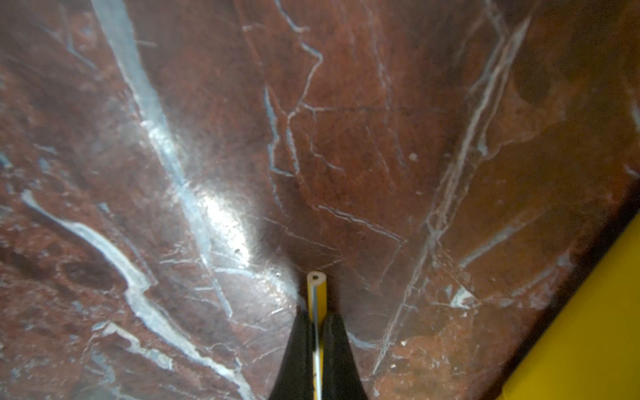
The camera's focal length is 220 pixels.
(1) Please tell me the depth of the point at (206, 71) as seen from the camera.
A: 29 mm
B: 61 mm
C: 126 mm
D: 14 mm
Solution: B
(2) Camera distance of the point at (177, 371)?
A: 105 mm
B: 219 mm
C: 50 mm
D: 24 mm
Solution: A
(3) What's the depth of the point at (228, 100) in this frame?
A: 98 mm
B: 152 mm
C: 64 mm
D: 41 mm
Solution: C
